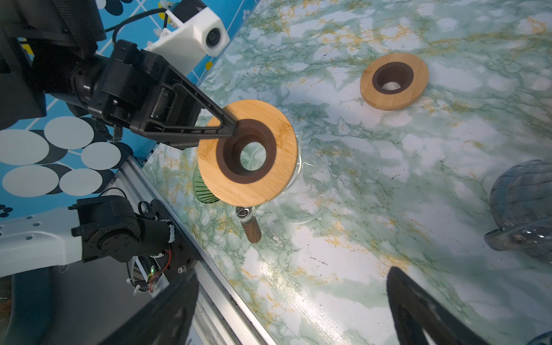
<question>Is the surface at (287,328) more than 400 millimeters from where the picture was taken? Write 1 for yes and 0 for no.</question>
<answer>0</answer>
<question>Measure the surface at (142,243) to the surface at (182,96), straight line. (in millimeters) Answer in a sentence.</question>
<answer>The surface at (142,243) and the surface at (182,96) sit about 285 millimeters from each other.</answer>
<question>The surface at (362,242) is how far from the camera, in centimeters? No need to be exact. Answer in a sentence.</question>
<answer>The depth of the surface at (362,242) is 28 centimeters.</answer>
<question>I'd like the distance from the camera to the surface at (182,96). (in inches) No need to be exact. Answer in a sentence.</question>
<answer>The camera sees the surface at (182,96) at a depth of 7 inches.</answer>
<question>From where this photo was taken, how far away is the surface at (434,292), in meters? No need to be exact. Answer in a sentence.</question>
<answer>The camera sees the surface at (434,292) at a depth of 0.23 meters.</answer>
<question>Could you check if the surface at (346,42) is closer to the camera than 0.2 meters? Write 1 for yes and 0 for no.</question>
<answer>0</answer>
